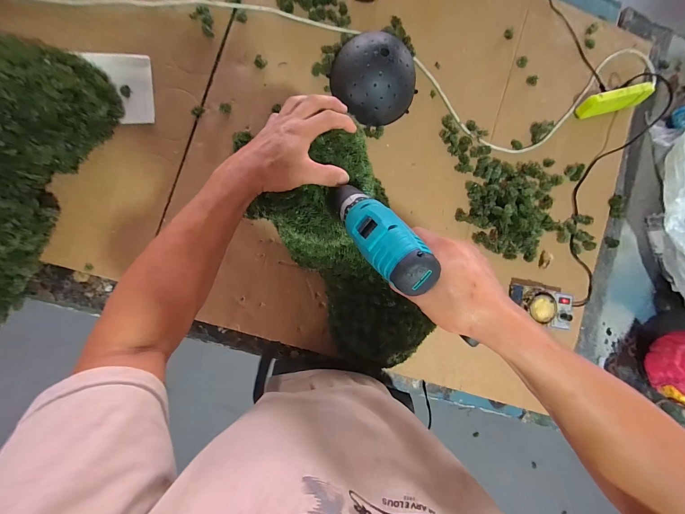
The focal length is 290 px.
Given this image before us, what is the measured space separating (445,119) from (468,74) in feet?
0.470

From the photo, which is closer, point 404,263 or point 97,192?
point 404,263

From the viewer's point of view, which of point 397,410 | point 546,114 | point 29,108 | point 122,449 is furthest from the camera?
point 546,114

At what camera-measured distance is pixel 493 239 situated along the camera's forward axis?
29.40 inches

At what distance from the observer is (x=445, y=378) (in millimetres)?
739

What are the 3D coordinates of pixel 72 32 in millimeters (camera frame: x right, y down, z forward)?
(-582, -484, 627)

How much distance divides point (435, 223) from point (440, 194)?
79 mm

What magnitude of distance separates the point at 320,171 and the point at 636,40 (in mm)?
1144

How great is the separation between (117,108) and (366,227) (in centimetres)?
68.5

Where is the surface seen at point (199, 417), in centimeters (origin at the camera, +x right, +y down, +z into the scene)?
(-31.6, 35.4, 63.9)

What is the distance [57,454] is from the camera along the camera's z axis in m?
0.190

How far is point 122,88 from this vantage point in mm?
634

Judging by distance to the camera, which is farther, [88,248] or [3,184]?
[88,248]

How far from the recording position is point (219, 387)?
0.670 meters

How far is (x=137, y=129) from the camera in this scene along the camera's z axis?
2.114ft

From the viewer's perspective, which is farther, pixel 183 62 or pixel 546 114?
pixel 546 114

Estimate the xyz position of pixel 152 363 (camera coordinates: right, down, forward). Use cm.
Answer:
(-19.4, 10.8, 29.6)

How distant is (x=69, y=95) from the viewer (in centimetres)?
53.9

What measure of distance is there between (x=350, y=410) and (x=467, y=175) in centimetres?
63.5

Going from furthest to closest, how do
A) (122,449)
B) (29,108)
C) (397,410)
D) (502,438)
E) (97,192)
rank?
(502,438) → (97,192) → (29,108) → (397,410) → (122,449)

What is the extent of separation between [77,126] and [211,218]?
19.56 inches

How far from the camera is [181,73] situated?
659 mm

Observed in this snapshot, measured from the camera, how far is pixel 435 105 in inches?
29.41
